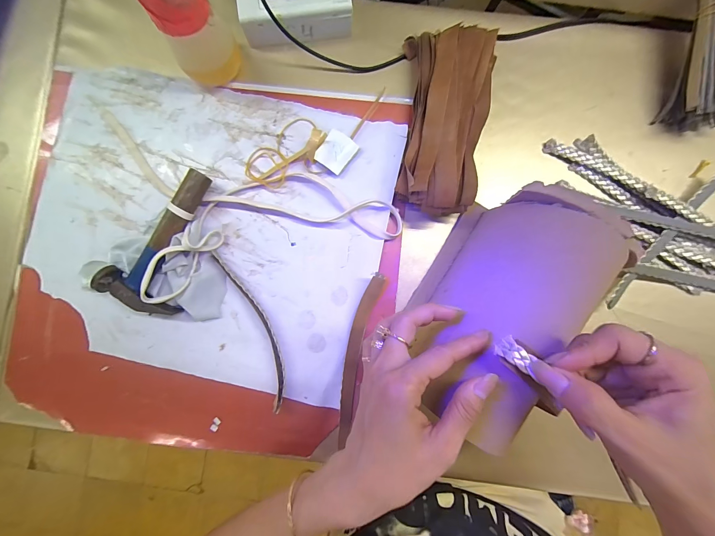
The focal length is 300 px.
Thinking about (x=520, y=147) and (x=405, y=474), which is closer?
(x=405, y=474)

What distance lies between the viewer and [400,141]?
0.34 metres

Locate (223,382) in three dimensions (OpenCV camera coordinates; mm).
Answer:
(-145, 124, 329)

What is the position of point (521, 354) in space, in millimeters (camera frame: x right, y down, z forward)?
(108, 57, 199)

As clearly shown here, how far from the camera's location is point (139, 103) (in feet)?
1.14

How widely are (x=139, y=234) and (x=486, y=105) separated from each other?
392 millimetres

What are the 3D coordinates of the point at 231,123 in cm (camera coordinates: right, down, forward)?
(-14.4, -16.5, 34.6)

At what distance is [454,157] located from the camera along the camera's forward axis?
0.29 m

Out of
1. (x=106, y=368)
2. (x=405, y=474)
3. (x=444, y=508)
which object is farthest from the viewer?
(x=106, y=368)

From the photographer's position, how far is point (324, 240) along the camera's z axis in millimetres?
338

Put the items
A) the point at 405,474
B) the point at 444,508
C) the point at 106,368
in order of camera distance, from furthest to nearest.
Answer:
the point at 106,368 > the point at 444,508 > the point at 405,474

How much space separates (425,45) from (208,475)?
4.290ft

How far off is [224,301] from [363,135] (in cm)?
24.3

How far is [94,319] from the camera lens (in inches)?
13.19

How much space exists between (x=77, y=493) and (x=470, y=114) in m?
1.62

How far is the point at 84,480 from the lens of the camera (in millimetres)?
1042

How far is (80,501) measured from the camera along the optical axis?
1.04 metres

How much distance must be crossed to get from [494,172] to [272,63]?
284 mm

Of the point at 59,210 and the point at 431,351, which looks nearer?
the point at 431,351

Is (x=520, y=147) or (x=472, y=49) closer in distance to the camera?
(x=472, y=49)

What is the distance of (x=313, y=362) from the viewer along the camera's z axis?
0.33 metres

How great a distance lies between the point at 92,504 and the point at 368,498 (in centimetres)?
142.8

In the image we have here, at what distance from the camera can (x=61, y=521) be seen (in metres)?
1.05
